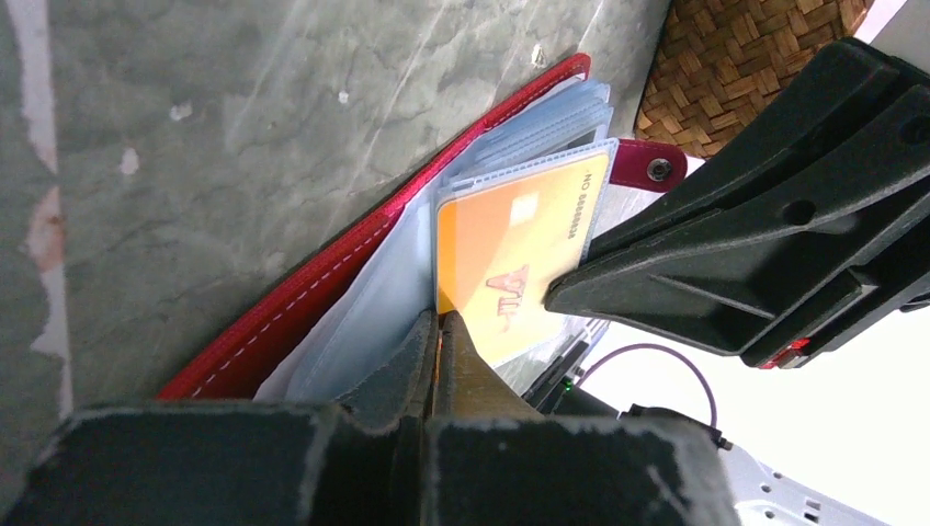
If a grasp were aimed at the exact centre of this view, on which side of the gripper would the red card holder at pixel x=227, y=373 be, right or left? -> Left.
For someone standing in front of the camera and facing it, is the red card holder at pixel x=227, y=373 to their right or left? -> Right.
